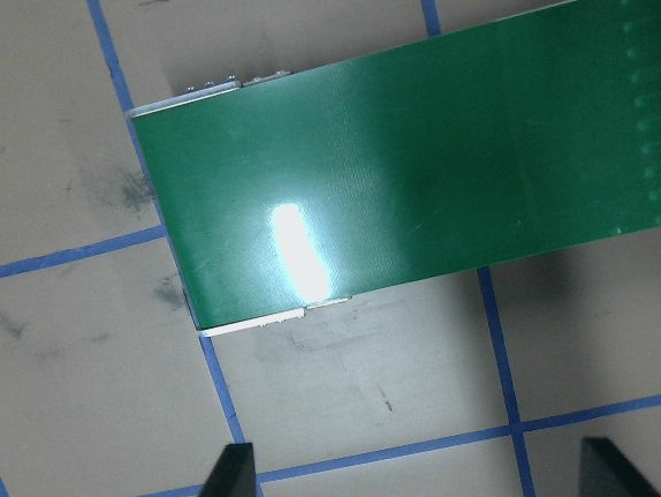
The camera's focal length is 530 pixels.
**Sideways move to line up with the green belt at pixel <569, 123>, please. Tell me briefly.**
It's 11.4 centimeters to the right.

**What is the depth value of the green belt at pixel <569, 123>? Tell me briefly.**
Depth: 34.1 centimeters.

